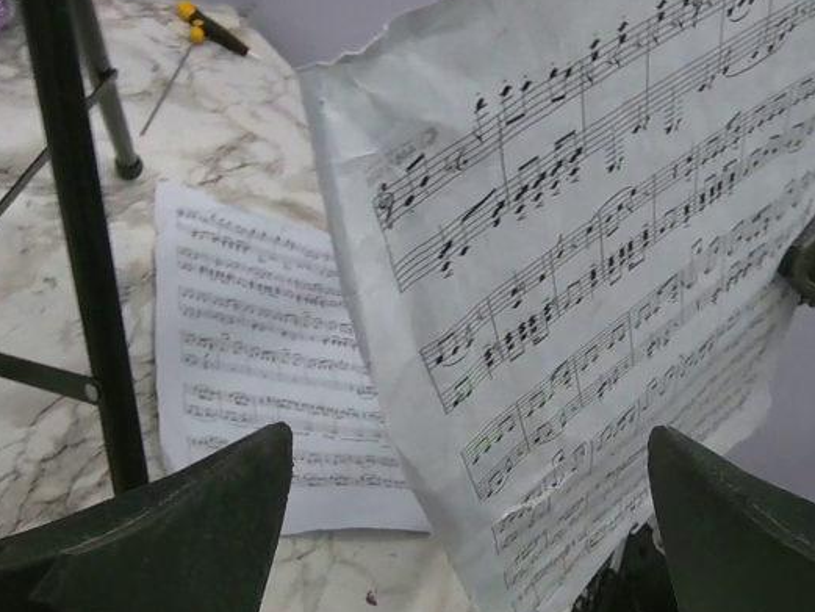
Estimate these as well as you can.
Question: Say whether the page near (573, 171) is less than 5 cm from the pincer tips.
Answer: Nope.

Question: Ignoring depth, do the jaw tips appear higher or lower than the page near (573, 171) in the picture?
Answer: Lower.

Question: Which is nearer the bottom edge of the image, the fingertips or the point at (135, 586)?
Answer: The point at (135, 586).

